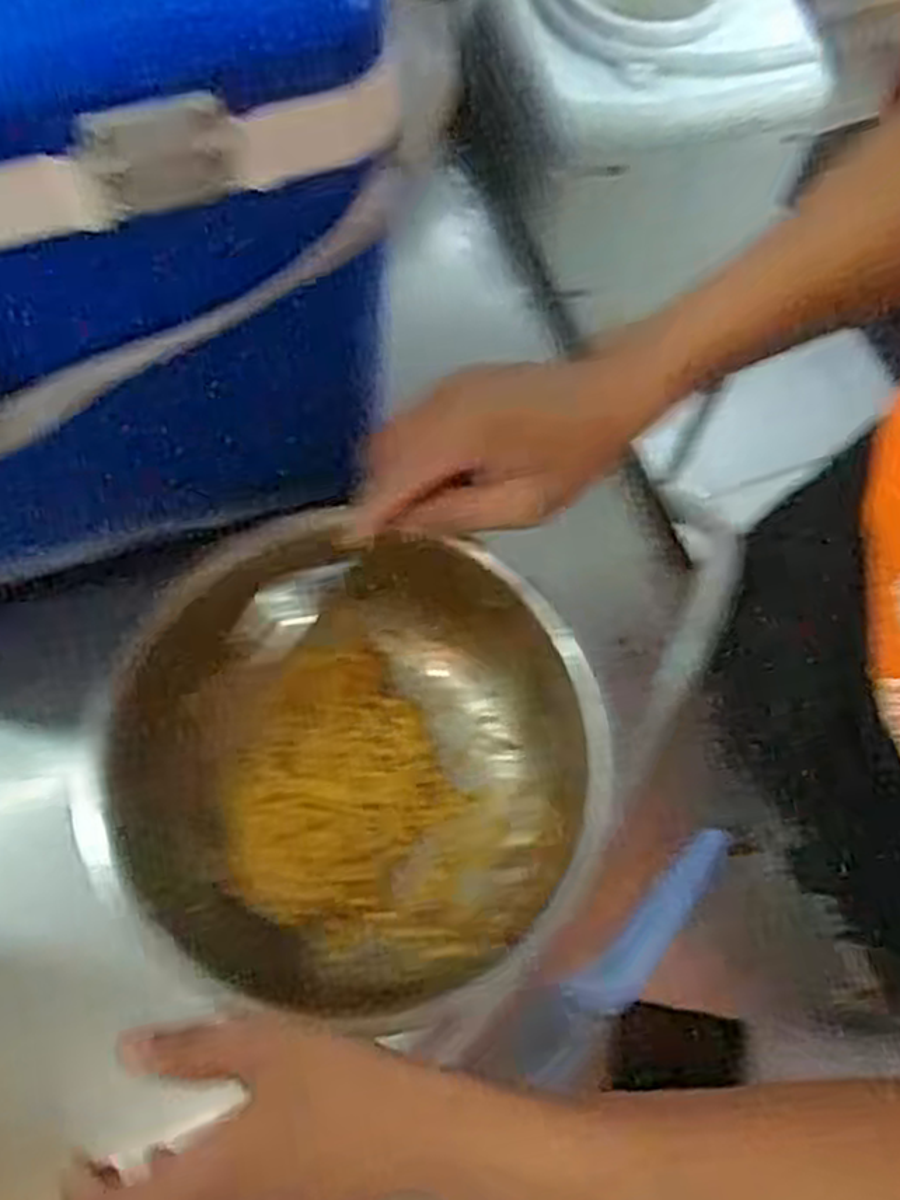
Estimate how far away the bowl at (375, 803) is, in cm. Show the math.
Endpoints: (71, 806), (612, 803)
Real span ~ 30.8 cm
Apparent span = sqrt((612 - 71)**2 + (806 - 803)**2) = 541 px
Focal length ~ 1070 px
Depth = focal length * real span / apparent span = 1070 * 30.8 / 541 = 60.9 cm
